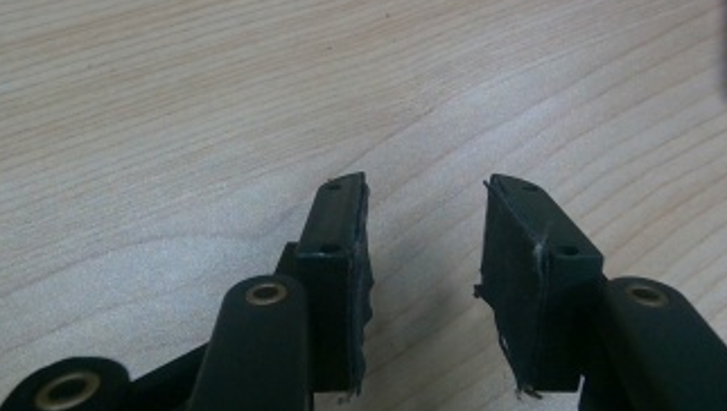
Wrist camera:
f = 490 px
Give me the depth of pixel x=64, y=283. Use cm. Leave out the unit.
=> 11.9
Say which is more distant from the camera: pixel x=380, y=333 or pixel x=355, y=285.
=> pixel x=380, y=333
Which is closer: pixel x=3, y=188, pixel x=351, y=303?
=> pixel x=351, y=303
